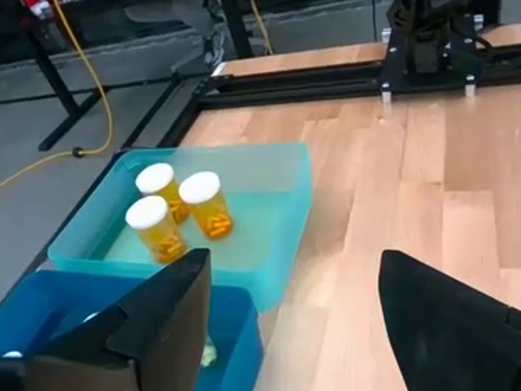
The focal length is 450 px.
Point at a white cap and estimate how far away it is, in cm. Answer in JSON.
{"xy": [199, 187], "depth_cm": 48.9}
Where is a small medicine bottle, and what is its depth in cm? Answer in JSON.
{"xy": [149, 219], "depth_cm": 47.4}
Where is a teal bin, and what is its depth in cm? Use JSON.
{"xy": [264, 171], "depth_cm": 53.6}
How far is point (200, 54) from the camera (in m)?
3.372
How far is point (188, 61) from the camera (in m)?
3.347
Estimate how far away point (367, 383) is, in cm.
35.0
